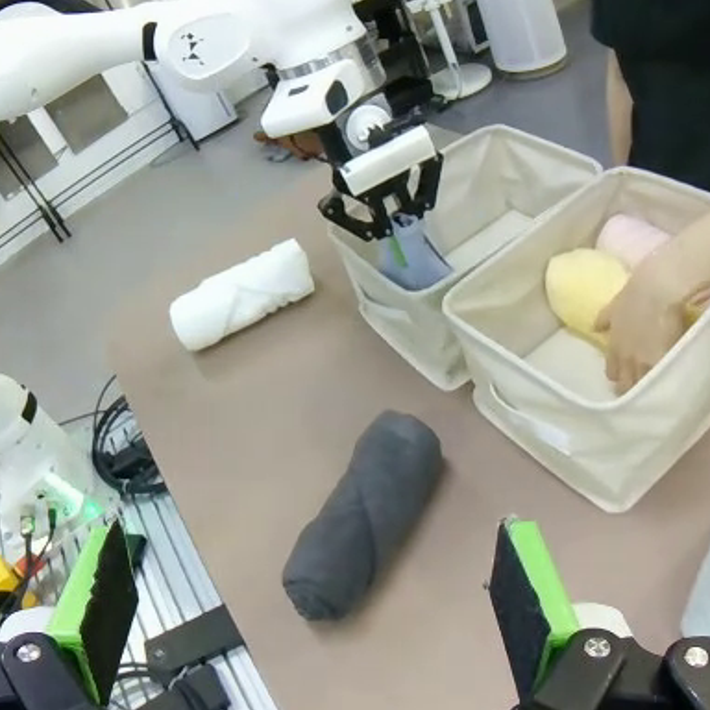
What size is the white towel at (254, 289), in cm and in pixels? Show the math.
Actual span ~ 21.1 cm
Edges: (173, 330), (307, 263)
Span in pixels = sqrt((307 - 173)**2 + (330 - 263)**2) = 150 px
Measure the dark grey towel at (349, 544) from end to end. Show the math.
Actual span ~ 21.2 cm
Edges: (304, 618), (425, 423)
Span in pixels = sqrt((425 - 304)**2 + (618 - 423)**2) = 229 px
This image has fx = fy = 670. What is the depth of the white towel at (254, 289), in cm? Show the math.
Distance = focal length * actual span / span in pixels = 670 * 21.1 / 150 = 94.2 cm
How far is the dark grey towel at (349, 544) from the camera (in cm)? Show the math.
Distance = focal length * actual span / span in pixels = 670 * 21.2 / 229 = 62.0 cm
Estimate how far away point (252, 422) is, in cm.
82.7
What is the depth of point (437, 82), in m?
3.252
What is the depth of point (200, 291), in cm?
94.9
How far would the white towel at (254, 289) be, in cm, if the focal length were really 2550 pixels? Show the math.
Distance = focal length * actual span / span in pixels = 2550 * 21.1 / 150 = 358.7 cm
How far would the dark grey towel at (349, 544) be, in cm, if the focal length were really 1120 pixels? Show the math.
Distance = focal length * actual span / span in pixels = 1120 * 21.2 / 229 = 103.7 cm
